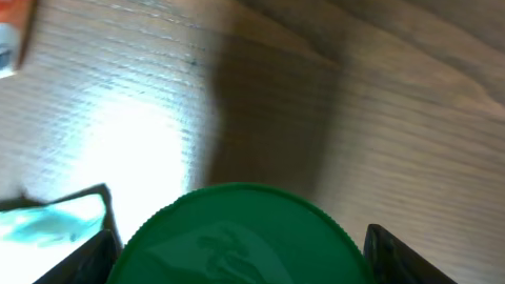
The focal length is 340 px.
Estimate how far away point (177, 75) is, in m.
0.15
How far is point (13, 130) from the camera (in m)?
0.16
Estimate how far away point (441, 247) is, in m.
0.18
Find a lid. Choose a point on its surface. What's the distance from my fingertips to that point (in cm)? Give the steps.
Where the fingertips would meet: pixel (234, 259), depth ≈ 9.5 cm
Lid: pixel (240, 257), depth ≈ 7.8 cm
Ahead = object depth - fingertip depth = 7.8 - 9.5 = -1.7 cm
Right of the fingertips ≈ 0.1 cm
Down from the fingertips ≈ -0.7 cm
Total distance = √(ahead² + right² + down²) = √((-1.7)² + 0.1² + (-0.7)²) = 1.8 cm
